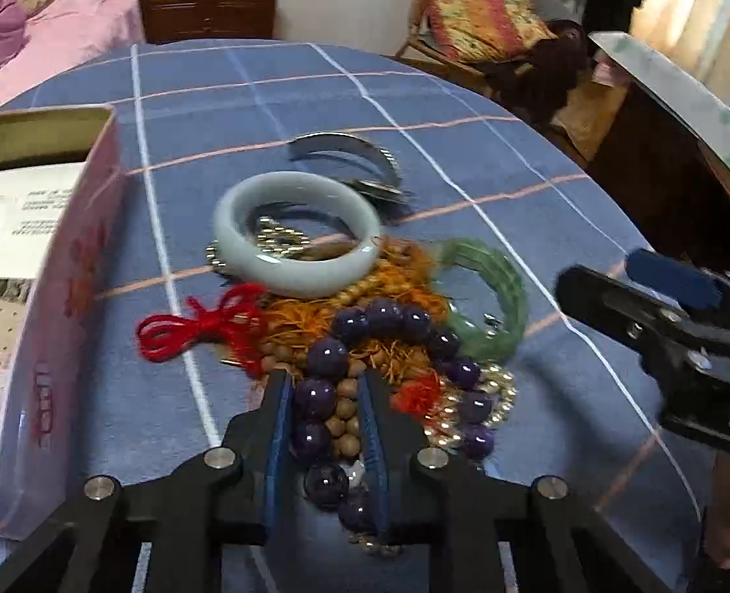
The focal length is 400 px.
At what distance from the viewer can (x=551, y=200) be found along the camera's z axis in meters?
0.27

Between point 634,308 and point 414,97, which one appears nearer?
point 634,308

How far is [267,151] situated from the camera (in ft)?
0.77

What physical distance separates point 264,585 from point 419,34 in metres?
1.50

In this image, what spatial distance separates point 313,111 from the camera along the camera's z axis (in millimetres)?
276

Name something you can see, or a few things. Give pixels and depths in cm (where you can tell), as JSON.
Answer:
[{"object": "red cord", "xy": [201, 325]}, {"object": "purple bead bracelet", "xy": [376, 338]}, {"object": "open pink tin", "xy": [84, 247], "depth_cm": 13.3}, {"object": "pale jade bangle", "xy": [296, 231]}]

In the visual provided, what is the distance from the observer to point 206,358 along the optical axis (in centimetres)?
14.5

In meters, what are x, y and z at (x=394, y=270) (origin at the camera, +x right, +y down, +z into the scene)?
(0.012, -0.010, 0.165)

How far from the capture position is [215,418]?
132mm

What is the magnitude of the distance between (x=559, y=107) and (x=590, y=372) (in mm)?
1271

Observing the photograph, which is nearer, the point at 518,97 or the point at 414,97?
the point at 414,97

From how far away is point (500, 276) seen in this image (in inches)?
7.91

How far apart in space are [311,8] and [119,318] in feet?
6.68

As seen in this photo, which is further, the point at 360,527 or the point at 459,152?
the point at 459,152

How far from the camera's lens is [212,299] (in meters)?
0.16

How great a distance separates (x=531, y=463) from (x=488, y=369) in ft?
0.15

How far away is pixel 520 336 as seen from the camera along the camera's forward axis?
0.17 metres

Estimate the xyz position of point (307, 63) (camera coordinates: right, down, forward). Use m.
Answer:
(-0.049, -0.218, 0.328)
